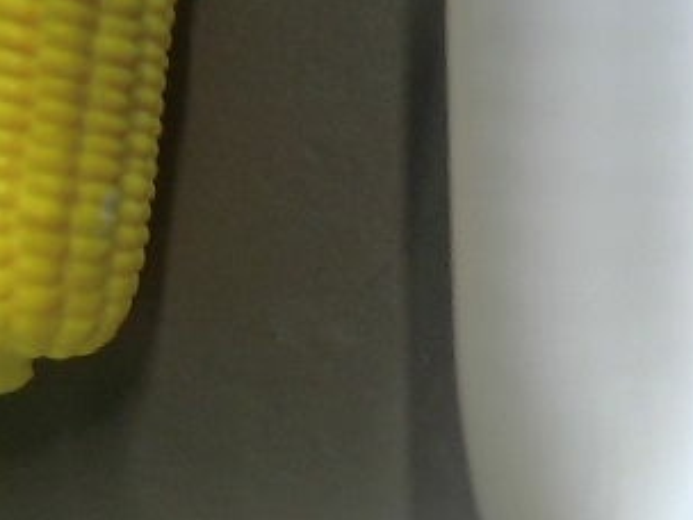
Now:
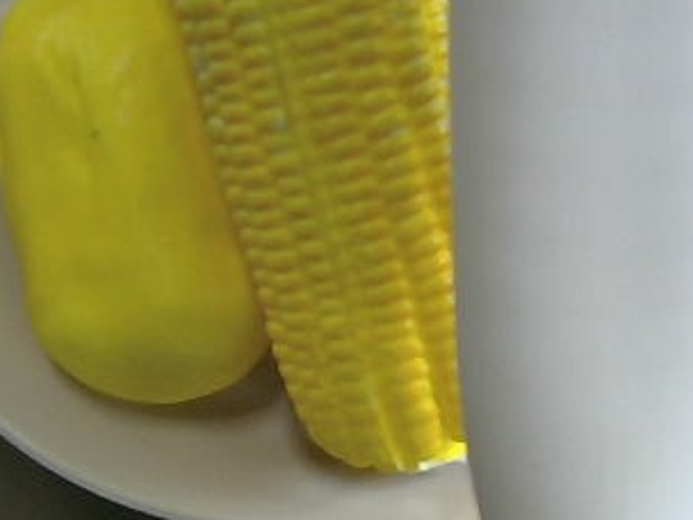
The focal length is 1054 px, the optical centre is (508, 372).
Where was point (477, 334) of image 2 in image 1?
moved
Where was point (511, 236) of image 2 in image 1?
moved
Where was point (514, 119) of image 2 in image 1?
moved
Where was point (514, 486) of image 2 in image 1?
moved
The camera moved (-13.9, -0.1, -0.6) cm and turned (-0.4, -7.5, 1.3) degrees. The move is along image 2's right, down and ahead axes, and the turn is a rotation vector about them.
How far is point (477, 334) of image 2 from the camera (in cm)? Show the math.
Match in image 1: it moved, so can't triangulate
Estimated depth ≈ 10.3 cm
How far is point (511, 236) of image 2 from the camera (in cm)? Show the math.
Match in image 1: it moved, so can't triangulate
Estimated depth ≈ 9.9 cm
